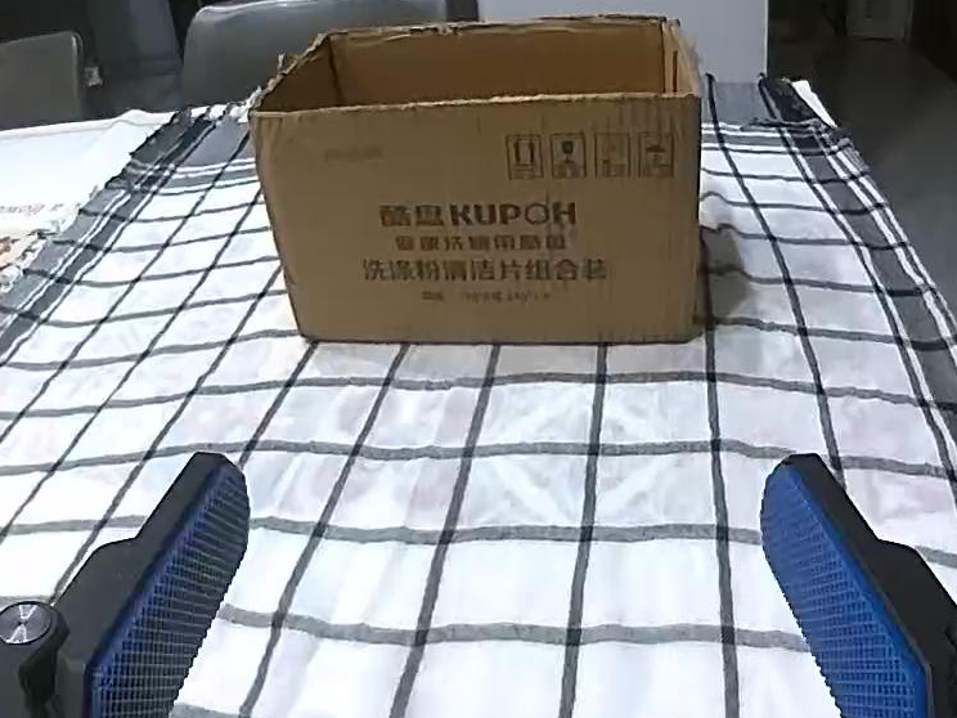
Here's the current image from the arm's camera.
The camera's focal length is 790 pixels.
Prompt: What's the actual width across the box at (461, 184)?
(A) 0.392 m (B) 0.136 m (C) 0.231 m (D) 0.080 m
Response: C

